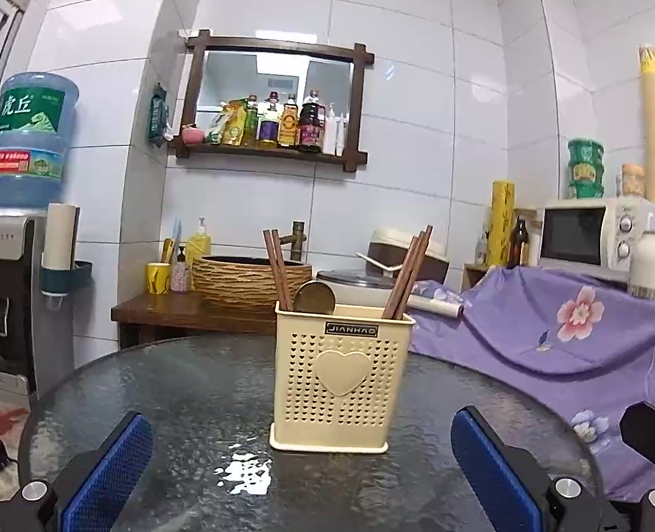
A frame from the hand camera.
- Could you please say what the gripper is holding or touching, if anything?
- Nothing at all.
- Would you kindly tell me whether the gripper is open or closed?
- It is open.
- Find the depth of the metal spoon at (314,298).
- ~40.2 centimeters
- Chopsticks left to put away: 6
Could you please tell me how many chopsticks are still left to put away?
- 6 chopsticks
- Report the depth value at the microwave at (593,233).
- ~94.0 centimeters
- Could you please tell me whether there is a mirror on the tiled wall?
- Yes, a mirror hangs on the tiled wall.
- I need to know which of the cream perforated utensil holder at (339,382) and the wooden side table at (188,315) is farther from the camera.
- The wooden side table
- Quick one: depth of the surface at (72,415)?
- ~34.9 centimeters
